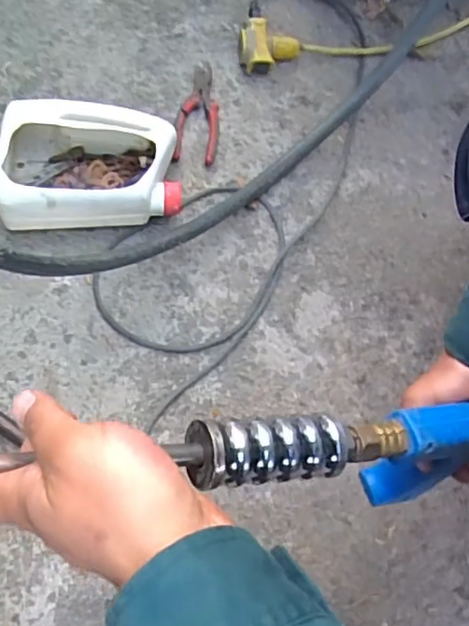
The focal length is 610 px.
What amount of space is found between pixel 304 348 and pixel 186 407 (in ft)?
0.54

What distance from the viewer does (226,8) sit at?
0.92 m

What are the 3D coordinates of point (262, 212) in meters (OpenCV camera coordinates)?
(0.035, -0.138, 0.819)

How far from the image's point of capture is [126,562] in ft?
0.80

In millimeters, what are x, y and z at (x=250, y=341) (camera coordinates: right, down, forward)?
(18, 33, 763)

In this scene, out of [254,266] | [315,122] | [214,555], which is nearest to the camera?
[214,555]

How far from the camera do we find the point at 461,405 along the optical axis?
1.626ft

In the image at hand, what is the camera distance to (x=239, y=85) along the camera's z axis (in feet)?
2.90

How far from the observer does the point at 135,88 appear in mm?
867

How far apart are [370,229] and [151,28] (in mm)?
457

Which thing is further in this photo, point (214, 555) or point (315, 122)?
point (315, 122)

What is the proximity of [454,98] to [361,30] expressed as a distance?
18.1 cm

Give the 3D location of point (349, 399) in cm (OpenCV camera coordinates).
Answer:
(13.6, 10.1, 75.7)

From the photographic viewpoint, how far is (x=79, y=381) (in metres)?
0.73

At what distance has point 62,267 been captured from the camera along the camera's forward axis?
0.61 meters

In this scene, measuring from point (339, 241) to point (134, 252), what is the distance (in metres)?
0.29

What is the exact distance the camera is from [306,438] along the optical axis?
0.41 meters

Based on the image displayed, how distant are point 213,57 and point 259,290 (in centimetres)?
38.3

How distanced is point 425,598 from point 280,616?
0.53 m

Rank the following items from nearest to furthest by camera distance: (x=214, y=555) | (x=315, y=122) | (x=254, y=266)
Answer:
(x=214, y=555)
(x=254, y=266)
(x=315, y=122)

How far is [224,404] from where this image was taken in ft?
2.42

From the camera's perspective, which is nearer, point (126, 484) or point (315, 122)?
point (126, 484)
